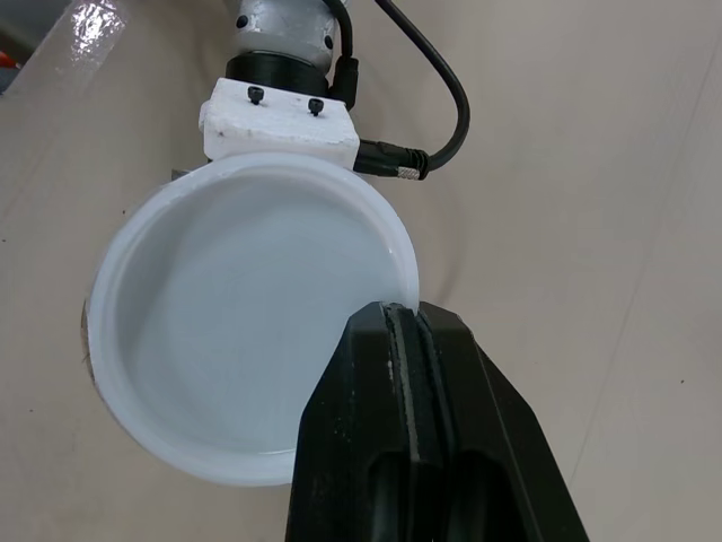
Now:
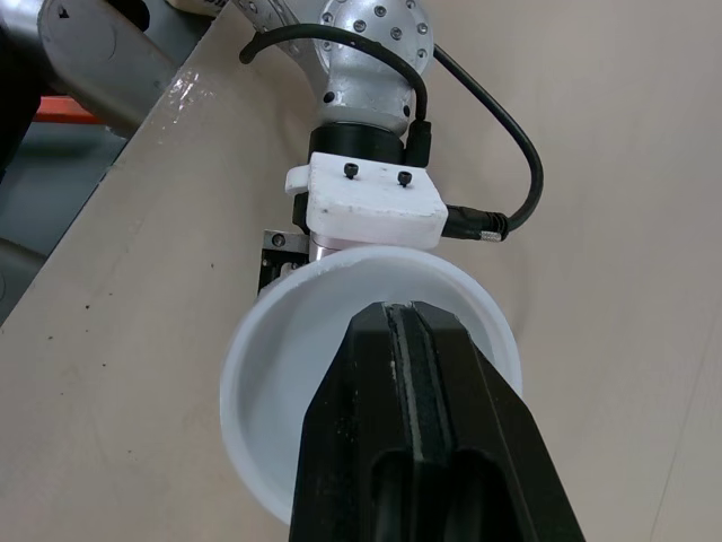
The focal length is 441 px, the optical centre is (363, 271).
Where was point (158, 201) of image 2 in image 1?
[60, 137]
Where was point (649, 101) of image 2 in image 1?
[585, 55]
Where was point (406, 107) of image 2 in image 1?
[328, 38]
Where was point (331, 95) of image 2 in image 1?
[244, 19]
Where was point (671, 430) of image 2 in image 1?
[589, 377]
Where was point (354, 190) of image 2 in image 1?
[257, 114]
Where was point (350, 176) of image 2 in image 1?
[255, 101]
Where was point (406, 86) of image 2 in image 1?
[328, 13]
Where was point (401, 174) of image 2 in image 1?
[311, 101]
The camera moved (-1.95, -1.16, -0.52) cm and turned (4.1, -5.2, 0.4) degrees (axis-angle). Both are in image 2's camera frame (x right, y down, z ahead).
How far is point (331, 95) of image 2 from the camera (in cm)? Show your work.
Same point in image 1: (244, 19)
Lens distortion: small
Corrected for the turn = (244, 19) rotated by (-4.1, 5.2, -0.4) degrees = (288, 64)
Parallax in x = 288 - 331 = -43 px
Pixels from centre = 288 - 363 = -75 px
Depth = (focal length × move right - pixels from centre × move ahead) / parallax = (441 × (-1.95) - (-75) × (-0.52)) / (-43) = (-859.95 - 39) / (-43) = -898.95 / (-43) = 20.9 cm
